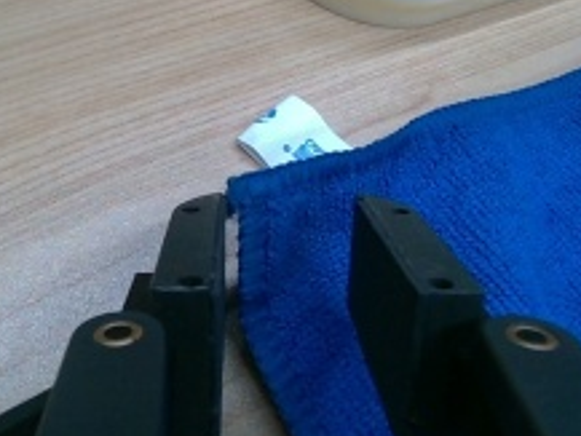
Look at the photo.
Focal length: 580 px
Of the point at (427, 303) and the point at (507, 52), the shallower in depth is the point at (427, 303).
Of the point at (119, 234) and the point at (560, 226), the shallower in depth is the point at (119, 234).
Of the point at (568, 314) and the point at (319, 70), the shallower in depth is the point at (568, 314).
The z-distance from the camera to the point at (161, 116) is 13.4 cm.
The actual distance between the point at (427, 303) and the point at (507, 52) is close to 12.7 cm.
